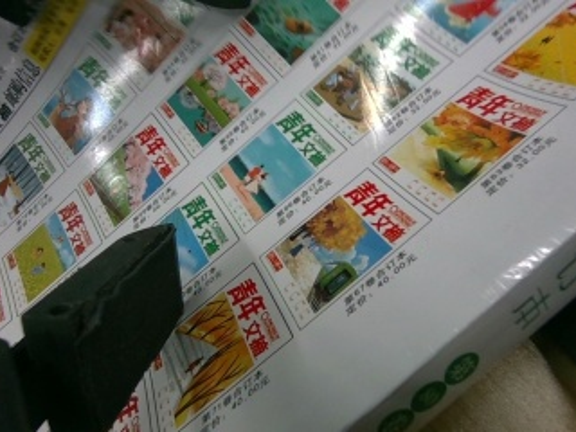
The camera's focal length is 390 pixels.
greater camera distance (the spot at pixel x=101, y=368, the book at x=301, y=135) = the book at x=301, y=135
the spot at pixel x=504, y=333 or the spot at pixel x=193, y=144 farther away = the spot at pixel x=193, y=144
the spot at pixel x=380, y=305-the spot at pixel x=105, y=119 closer to camera = the spot at pixel x=380, y=305
the spot at pixel x=263, y=40 depth from viewpoint = 0.131 m
distance from the spot at pixel x=105, y=119 to the spot at pixel x=504, y=333 = 0.154 m
distance between the spot at pixel x=380, y=305 and the book at x=301, y=135 = 0.050 m
the spot at pixel x=260, y=175 depth estimate = 0.107 m
